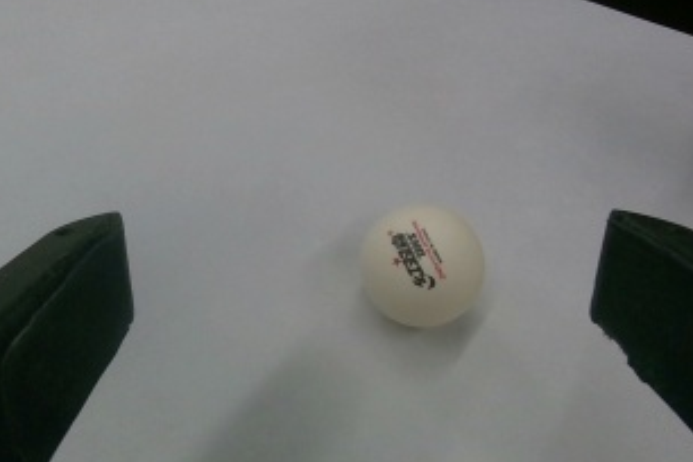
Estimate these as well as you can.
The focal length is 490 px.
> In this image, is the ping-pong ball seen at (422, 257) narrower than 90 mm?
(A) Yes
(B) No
(A) Yes
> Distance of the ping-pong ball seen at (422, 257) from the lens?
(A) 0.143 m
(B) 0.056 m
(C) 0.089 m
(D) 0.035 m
(A) 0.143 m
